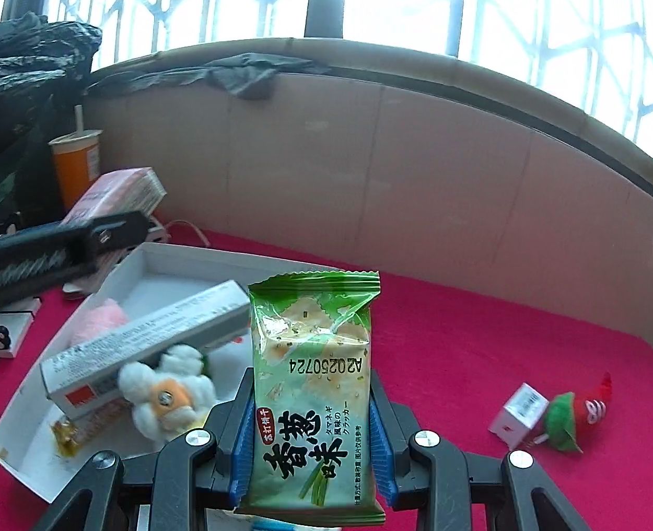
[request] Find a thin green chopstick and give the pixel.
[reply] I can't see the thin green chopstick here.
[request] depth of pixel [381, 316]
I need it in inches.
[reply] 14.4 inches
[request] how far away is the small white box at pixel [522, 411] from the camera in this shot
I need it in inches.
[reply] 8.7 inches
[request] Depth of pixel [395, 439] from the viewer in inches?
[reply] 3.0 inches
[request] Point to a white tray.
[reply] [140, 267]
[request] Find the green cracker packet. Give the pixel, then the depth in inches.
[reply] [315, 393], 3.9 inches
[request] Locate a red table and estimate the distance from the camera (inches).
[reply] [495, 341], 13.9 inches
